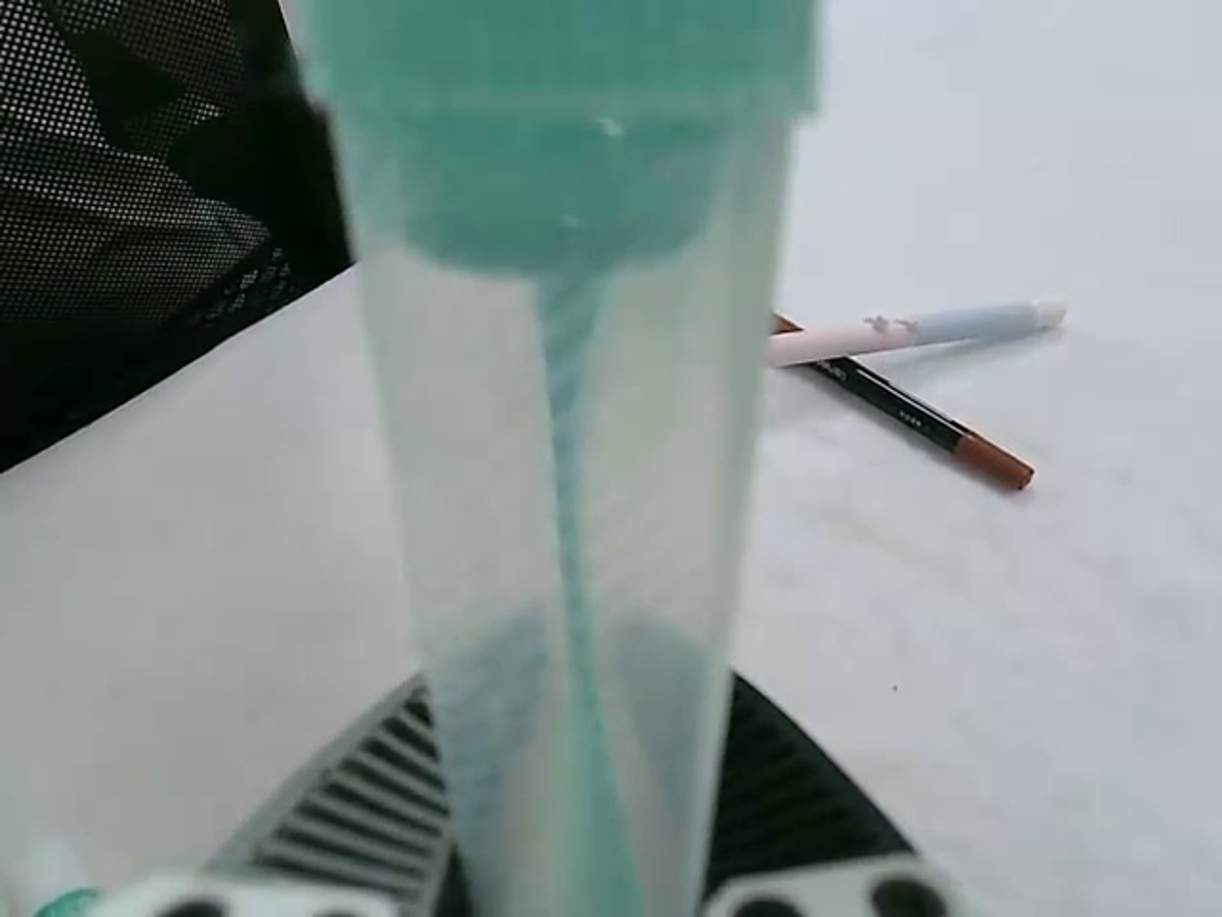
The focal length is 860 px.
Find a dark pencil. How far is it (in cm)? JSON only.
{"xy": [846, 373], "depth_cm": 32.8}
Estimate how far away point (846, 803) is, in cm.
9.8
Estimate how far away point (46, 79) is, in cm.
53.6
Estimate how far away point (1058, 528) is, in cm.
27.1
